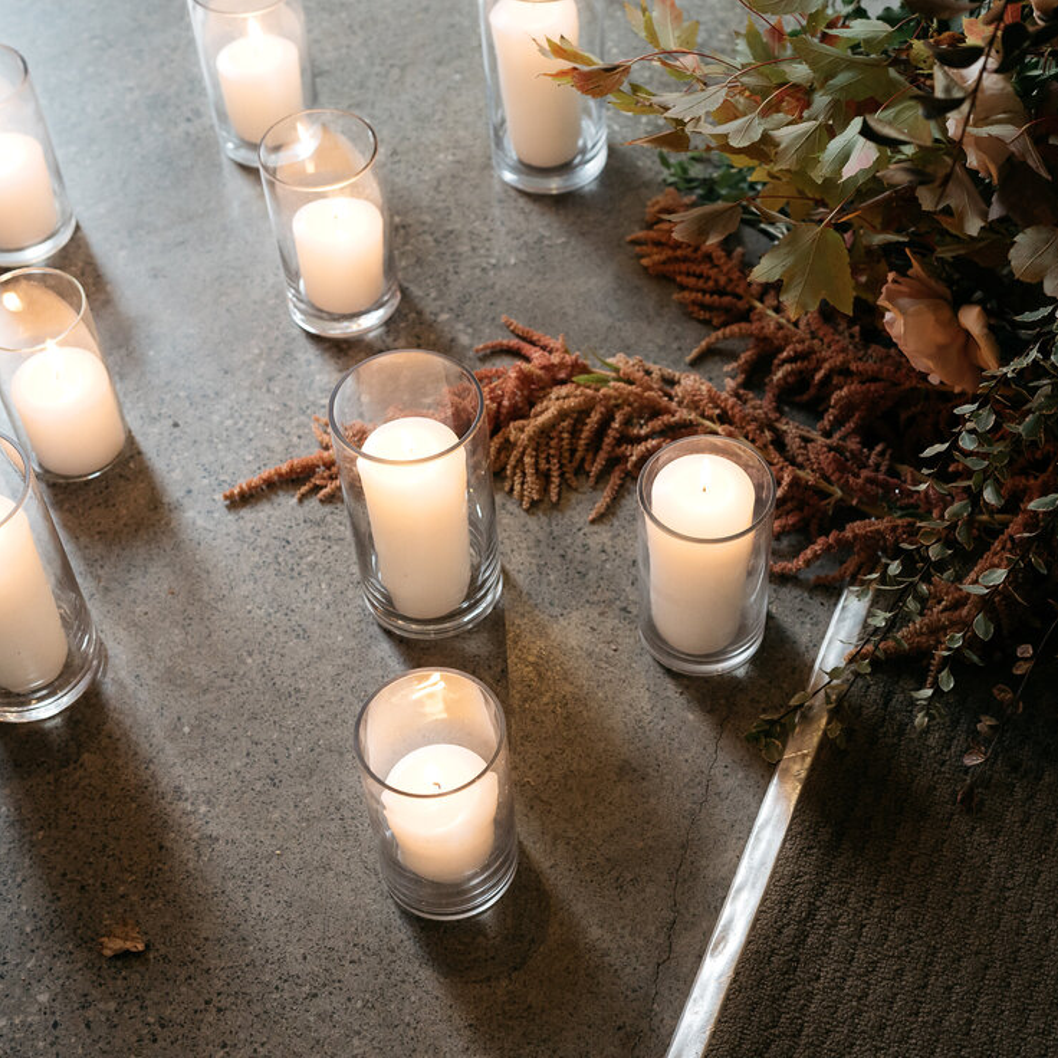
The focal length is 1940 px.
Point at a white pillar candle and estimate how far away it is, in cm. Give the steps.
Position in the image: (417, 513)
Edges: (406, 419), (431, 617)
Apparent size = sqrt((431 - 406)**2 + (617 - 419)**2) = 200 px
Real size ~ 11.2 cm
Distance = focal length * real size / apparent size = 1940 * 11.2 / 200 = 108.6 cm
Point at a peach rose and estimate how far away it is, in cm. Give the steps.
Position in the image: (936, 329)
Edges: (890, 273), (978, 385)
Apparent size = sqrt((978 - 890)**2 + (385 - 273)**2) = 142 px
Real size ~ 7.8 cm
Distance = focal length * real size / apparent size = 1940 * 7.8 / 142 = 106.6 cm
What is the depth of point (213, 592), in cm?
116.6
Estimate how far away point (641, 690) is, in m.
1.121
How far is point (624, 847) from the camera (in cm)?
105.6
